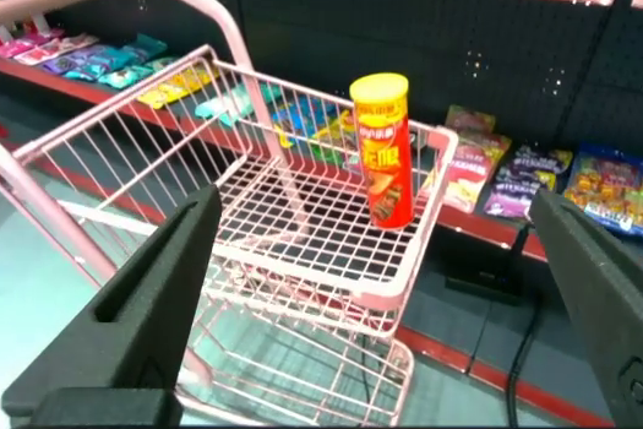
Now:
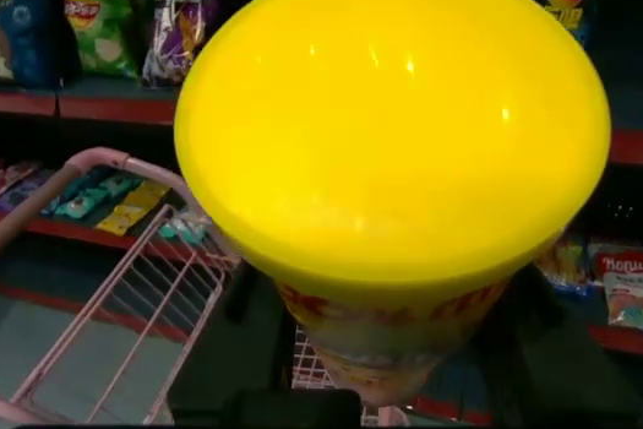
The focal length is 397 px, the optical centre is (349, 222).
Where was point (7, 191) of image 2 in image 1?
[58, 57]
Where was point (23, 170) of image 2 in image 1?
[77, 43]
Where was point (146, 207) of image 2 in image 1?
[187, 89]
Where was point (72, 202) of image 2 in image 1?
[116, 74]
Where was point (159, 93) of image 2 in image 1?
out of view
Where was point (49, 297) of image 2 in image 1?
[79, 180]
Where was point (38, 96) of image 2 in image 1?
out of view
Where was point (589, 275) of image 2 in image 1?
out of view
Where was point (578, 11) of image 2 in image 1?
out of view
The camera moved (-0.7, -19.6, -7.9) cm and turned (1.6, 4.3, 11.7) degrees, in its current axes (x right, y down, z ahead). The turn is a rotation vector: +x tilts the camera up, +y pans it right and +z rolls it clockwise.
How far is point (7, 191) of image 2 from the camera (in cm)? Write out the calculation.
In image 1: (58, 57)
Lens distortion: small
Without the rotation = (58, 57) rotated by (-1.6, -4.3, -11.7) degrees = (-16, 128)
Parallax in y = 128 − 191 = -63 px
Pixels from centre = 128 − 222 = -94 px
Depth = (focal length × move down − pixels from centre × move ahead) ÷ parallax = (397 × (-19.6) − (-94) × (-7.9)) ÷ (-63) = (-7781.2 − 742.6) ÷ (-63) = -8523.8 ÷ (-63) = 135.3 cm
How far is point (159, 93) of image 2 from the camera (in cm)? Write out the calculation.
In image 1: out of view, so can't triangulate
Estimated depth ≈ 77.4 cm
